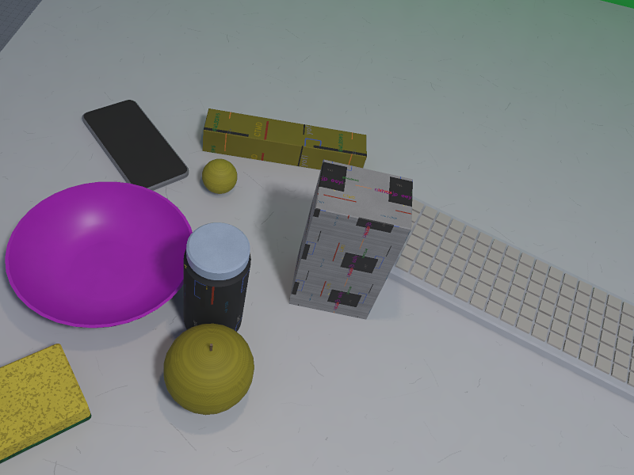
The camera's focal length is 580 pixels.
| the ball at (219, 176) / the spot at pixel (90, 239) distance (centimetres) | 16.1 |
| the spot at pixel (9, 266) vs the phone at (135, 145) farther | phone at (135, 145) |
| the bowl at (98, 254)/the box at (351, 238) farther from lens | bowl |
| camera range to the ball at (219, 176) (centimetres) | 69.1 |
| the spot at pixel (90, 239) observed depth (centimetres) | 64.6 |
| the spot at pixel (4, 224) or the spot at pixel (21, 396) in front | spot at pixel (21, 396) |
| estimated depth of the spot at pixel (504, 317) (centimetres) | 66.7 |
